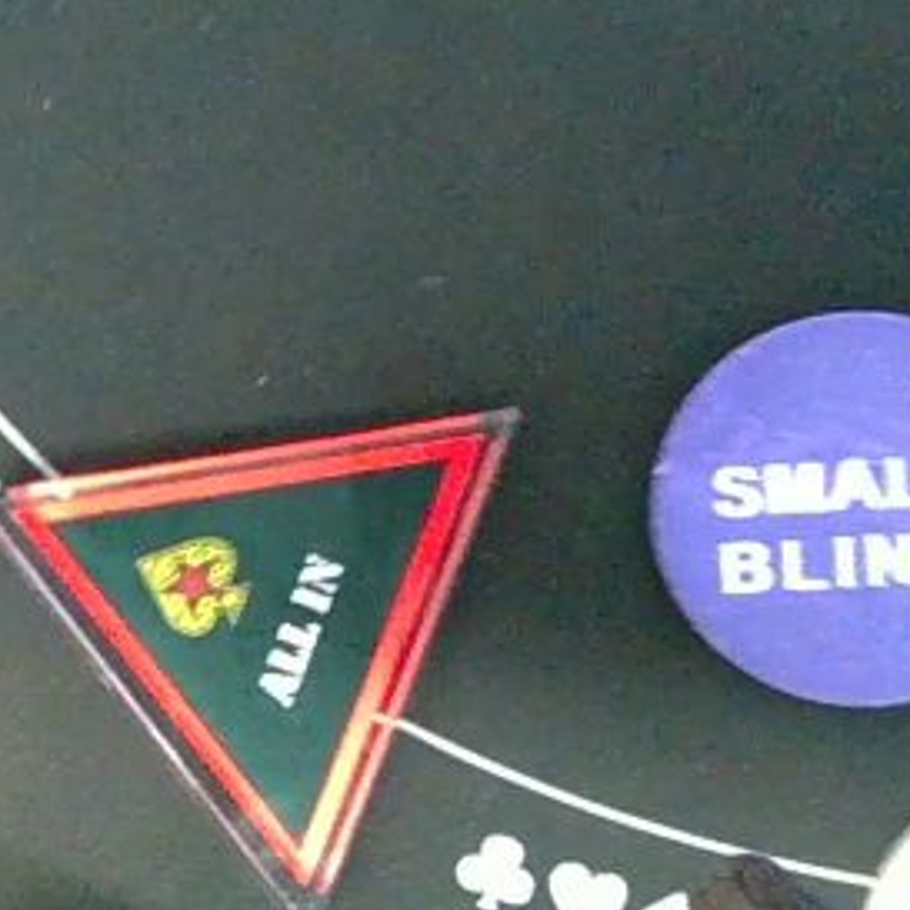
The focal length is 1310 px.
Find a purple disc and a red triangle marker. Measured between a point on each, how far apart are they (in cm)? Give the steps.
Purple disc: at (858, 498), depth ≈ 15.5 cm
Red triangle marker: at (251, 591), depth ≈ 16.9 cm
Gap in the image plane ≈ 7.3 cm
Depth gap = 16.9 - 15.5 = 1.4 cm
Total distance = √(gap in the image plane² + depth gap²) = √(7.3² + 1.4²) = 7.4 cm
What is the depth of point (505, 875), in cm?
16.4
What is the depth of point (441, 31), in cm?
16.8
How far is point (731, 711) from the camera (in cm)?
16.0
